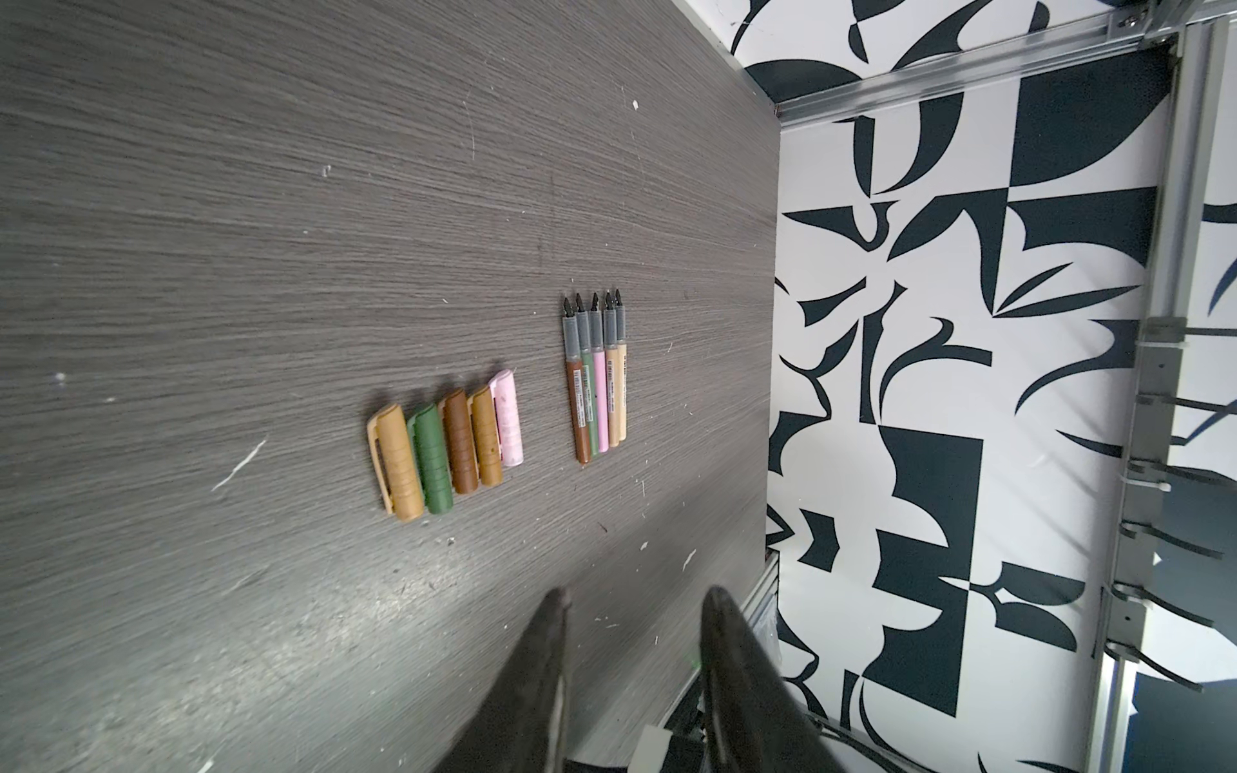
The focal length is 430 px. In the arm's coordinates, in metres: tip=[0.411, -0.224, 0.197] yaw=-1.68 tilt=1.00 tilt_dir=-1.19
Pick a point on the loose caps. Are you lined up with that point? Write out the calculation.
Loose caps: pixel (442, 455)
Where the gripper would land if it went straight down: (309, 475)
Error right in the image ≈ 0.059 m
Error up in the image ≈ -0.002 m
Image right, in the arm's axes = (cos(yaw), sin(yaw)) = (cos(-1.68), sin(-1.68)) = (-0.109, -0.994)
Image up, in the arm's axes = (-sin(yaw), cos(yaw)) = (0.994, -0.109)
Move = error right * image right + error up * image up = 0.059 * (-0.109, -0.994) + (-0.002) * (0.994, -0.109) = (-0.008, -0.058) m
Goal = tip + move = (0.411, -0.224) + (-0.008, -0.058) = (0.403, -0.282) m
Length of the move = sqrt((-0.008)^2 + (-0.058)^2) = 0.059 m
Lined up (within 0.02 m)? 0.059 >= 0.02, so no
